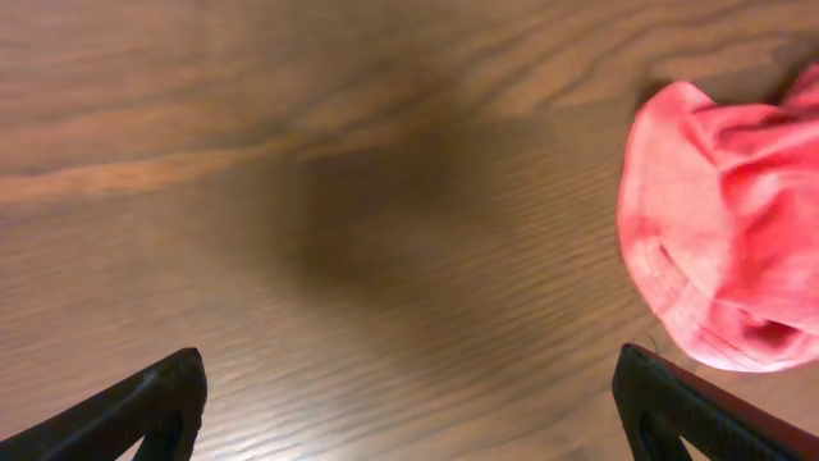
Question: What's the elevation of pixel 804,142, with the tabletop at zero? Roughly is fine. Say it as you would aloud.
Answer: Seventeen millimetres.

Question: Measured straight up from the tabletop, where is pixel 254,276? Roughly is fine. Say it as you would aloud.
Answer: Zero millimetres.

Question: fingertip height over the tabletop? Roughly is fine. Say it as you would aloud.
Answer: One hundred fourteen millimetres.

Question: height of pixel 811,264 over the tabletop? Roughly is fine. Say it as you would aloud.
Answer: Fifteen millimetres.

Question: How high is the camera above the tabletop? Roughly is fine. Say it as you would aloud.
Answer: Two hundred twelve millimetres.

